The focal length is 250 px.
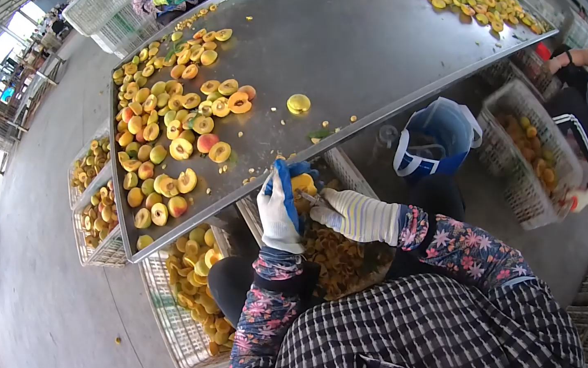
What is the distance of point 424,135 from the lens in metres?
0.879

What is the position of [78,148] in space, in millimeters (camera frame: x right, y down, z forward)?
(-1995, -406, 1735)

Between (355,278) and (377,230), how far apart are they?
52.8cm

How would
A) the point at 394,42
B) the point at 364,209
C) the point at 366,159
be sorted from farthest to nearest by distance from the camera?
the point at 366,159 > the point at 394,42 > the point at 364,209

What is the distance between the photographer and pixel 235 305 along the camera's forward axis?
44.1cm

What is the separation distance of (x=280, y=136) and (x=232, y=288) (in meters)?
0.408

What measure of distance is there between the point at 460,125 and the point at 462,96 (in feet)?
1.070

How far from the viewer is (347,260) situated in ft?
2.657

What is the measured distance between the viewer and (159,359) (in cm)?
91.3

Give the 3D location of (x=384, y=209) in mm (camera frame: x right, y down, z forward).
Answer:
(133, 35, 355)

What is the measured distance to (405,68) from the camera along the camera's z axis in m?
0.690

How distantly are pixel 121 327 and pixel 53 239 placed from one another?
1.349 metres

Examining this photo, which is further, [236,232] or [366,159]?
[366,159]

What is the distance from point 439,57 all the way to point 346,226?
728 millimetres

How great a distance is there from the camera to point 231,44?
91.1 cm

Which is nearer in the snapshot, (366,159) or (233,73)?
(233,73)

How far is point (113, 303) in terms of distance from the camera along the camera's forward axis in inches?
42.63

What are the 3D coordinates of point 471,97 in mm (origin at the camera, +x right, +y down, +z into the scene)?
(876, -447, 975)

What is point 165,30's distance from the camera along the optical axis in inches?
43.11

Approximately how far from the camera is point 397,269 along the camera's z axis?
1.729 feet

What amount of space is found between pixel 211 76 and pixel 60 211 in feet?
6.644

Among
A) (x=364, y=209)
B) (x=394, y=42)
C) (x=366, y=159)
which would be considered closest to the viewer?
(x=364, y=209)
